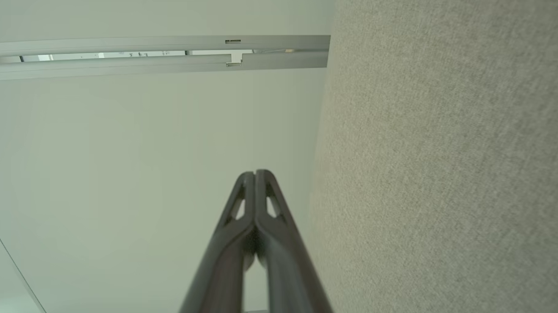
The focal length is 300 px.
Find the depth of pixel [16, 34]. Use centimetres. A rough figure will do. 56 cm
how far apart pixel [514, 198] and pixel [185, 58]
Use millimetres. 642 mm
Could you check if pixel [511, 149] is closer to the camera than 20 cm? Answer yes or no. yes
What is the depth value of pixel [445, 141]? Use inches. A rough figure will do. 7 in
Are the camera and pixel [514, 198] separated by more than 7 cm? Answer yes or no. yes
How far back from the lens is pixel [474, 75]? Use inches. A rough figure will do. 6 in
